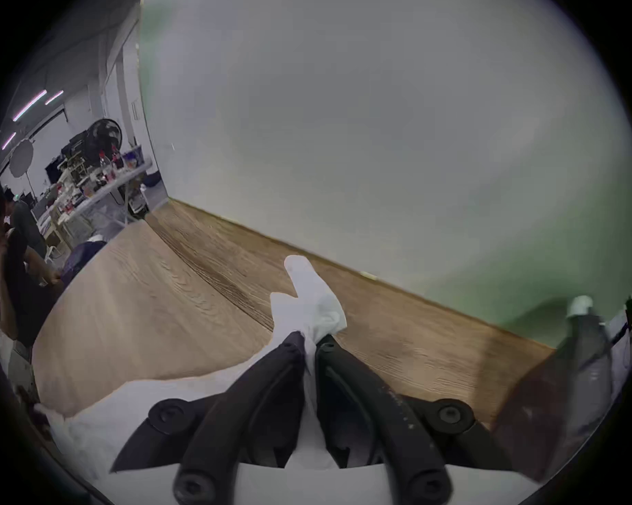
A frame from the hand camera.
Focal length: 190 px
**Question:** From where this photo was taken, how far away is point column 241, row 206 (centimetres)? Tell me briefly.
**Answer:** That's 30.4 cm.

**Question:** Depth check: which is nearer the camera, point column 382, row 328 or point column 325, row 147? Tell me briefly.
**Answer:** Point column 325, row 147 is closest.

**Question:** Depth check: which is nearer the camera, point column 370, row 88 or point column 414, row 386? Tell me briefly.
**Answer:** Point column 370, row 88 is closer.

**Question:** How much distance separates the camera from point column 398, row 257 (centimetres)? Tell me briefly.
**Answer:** It's roughly 23.0 cm from the lens.

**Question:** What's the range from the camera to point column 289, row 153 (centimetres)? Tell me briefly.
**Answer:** That's 20.3 cm.

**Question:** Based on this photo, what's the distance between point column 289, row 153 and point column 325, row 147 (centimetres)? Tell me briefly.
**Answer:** Roughly 4.7 cm in a straight line.

